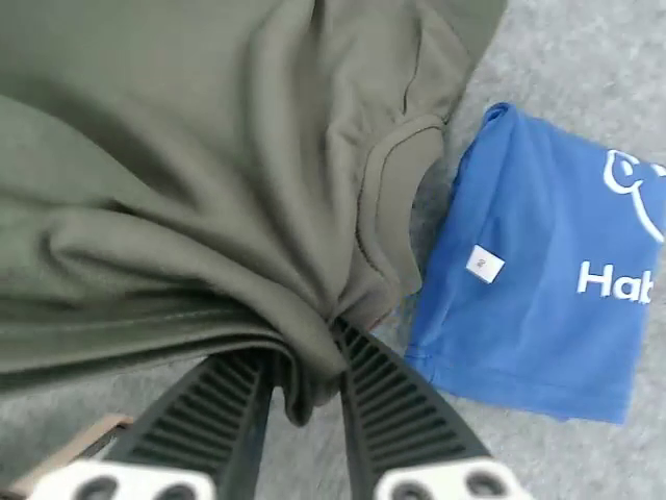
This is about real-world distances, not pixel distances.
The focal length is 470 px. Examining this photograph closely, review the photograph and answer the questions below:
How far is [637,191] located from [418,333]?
15.7cm

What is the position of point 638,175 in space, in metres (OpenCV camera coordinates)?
(0.183, -0.041, 0.279)

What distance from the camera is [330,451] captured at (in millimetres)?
273

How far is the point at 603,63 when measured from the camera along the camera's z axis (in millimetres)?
296

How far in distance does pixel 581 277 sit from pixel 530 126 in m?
0.092

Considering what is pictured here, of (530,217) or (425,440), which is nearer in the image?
(425,440)

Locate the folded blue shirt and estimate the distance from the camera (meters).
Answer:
(542,282), 0.265 meters

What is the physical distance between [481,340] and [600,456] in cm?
13.6

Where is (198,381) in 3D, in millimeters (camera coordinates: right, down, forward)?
(-27, 29, 100)

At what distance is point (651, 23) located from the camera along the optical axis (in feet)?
0.989

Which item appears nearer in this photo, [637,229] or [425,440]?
[425,440]

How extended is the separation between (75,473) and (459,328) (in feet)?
0.712

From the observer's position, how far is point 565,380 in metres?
0.273

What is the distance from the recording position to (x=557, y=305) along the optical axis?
0.889 feet

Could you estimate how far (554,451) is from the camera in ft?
0.990

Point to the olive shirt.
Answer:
(167, 155)

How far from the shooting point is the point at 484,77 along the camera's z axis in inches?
11.12

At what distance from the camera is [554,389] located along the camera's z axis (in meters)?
0.272
